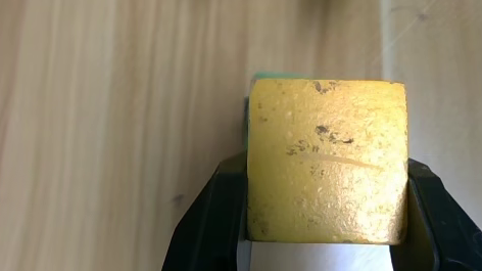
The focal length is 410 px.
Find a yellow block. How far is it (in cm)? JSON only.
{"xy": [328, 147], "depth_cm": 9.8}
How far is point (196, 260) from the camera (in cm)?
7.7
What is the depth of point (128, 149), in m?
0.231
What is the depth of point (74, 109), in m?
0.234
